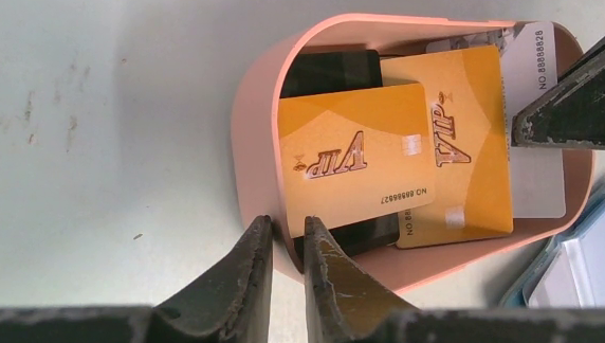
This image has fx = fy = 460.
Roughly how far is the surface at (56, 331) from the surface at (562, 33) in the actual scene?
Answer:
0.245 m
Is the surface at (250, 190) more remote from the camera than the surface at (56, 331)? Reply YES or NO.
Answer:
YES
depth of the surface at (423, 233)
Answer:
0.207 m
